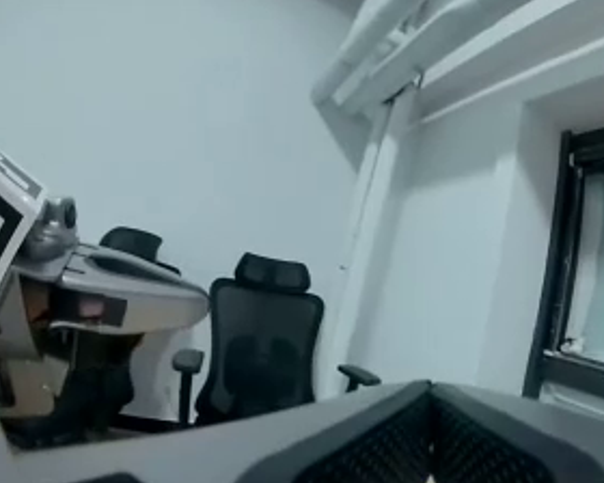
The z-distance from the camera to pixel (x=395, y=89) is 1.4 m.
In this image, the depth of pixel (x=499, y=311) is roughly 0.9 m.
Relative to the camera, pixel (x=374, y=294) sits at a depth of 1.6 m.
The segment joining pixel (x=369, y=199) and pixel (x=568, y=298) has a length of 0.9 m.
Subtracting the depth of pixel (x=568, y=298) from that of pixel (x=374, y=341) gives 0.7 m.
